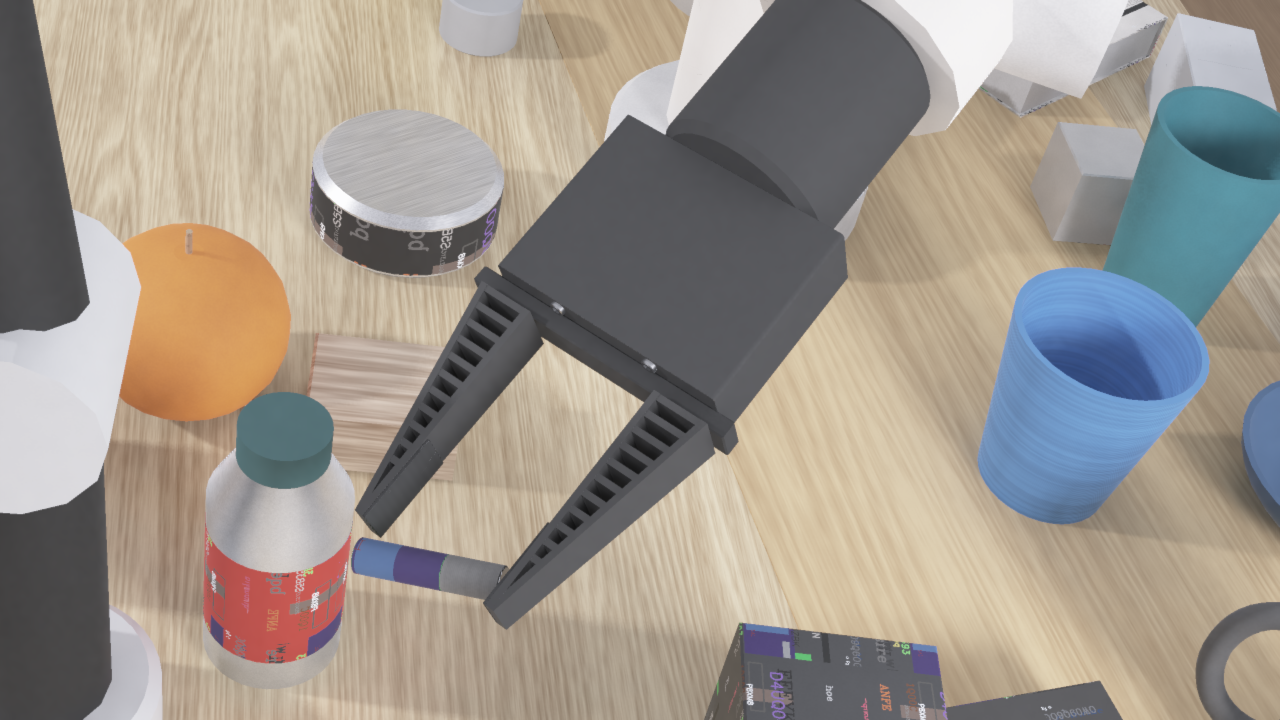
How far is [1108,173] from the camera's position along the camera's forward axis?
0.849 m

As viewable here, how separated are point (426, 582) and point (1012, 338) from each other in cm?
30.4

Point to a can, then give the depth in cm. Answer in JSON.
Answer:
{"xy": [405, 193], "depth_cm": 75.2}

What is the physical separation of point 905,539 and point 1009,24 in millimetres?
246

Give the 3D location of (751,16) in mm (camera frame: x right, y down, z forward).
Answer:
(48, -149, 750)

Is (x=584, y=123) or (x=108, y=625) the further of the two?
(x=584, y=123)

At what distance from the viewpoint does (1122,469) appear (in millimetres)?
703

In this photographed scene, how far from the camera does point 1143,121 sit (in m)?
0.974

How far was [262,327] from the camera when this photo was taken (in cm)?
65.1

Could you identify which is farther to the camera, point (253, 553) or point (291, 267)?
point (291, 267)

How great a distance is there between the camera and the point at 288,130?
0.826 metres

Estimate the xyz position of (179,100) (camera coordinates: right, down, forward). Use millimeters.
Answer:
(-220, -124, 827)

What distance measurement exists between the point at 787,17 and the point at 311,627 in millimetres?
256

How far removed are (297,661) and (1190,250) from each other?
0.442 meters

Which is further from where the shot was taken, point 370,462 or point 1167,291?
point 1167,291

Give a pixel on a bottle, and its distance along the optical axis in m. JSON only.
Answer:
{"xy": [277, 545], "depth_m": 0.549}

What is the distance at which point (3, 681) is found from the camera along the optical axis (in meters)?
0.513

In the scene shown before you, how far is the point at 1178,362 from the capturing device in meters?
0.708

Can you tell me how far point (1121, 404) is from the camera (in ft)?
2.175
